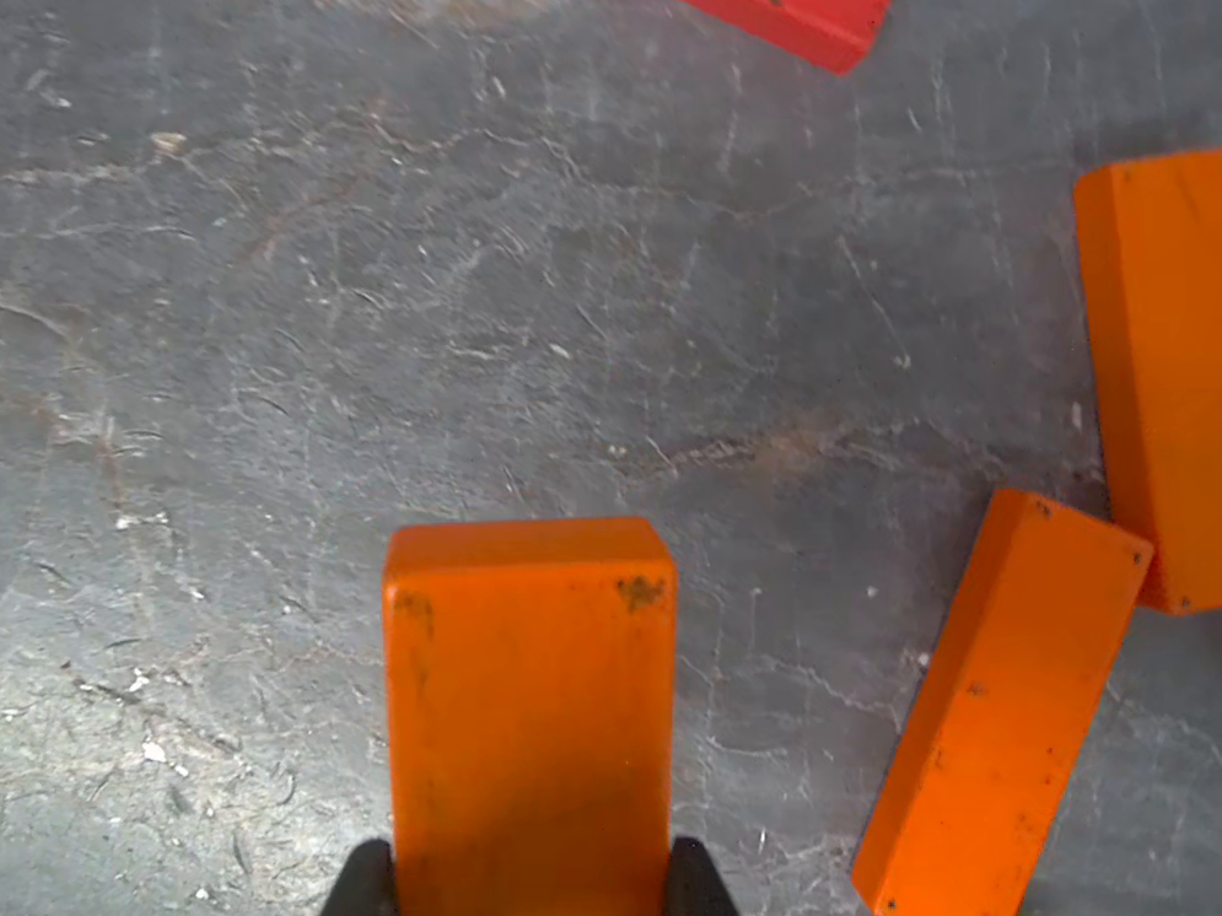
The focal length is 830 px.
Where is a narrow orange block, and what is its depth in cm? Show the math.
Location: (527, 613)
Edge pixels: (396, 859), (666, 859)
Size in the image = 666 - 396 = 270 px
Physical size ~ 2.8 cm
Distance = focal length * physical size / size in the image = 830 * 2.8 / 270 = 8.6 cm
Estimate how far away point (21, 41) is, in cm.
18.5
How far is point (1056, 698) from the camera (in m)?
0.176
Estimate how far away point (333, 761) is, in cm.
18.7
